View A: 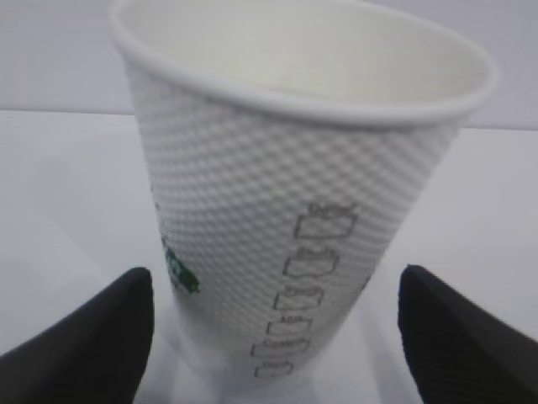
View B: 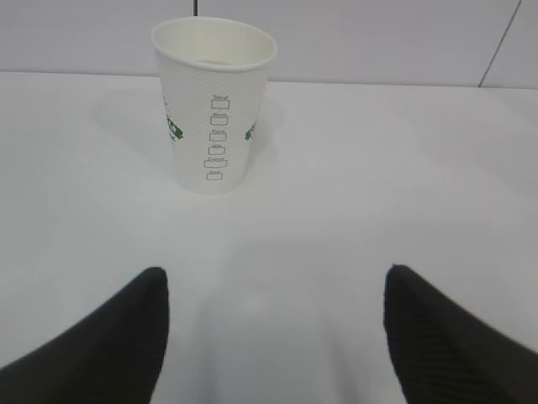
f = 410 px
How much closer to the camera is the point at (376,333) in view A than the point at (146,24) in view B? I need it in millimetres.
291 millimetres
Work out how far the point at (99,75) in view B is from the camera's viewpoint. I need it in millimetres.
about 473 millimetres
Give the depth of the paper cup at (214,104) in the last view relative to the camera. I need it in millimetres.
about 273 millimetres
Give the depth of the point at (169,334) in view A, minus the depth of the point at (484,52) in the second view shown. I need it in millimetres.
-414 millimetres
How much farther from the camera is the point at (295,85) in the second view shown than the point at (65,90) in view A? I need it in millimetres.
234 millimetres
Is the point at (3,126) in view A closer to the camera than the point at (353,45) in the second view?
yes
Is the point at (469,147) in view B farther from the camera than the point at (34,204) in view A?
yes
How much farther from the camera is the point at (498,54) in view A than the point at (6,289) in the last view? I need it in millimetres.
114 millimetres
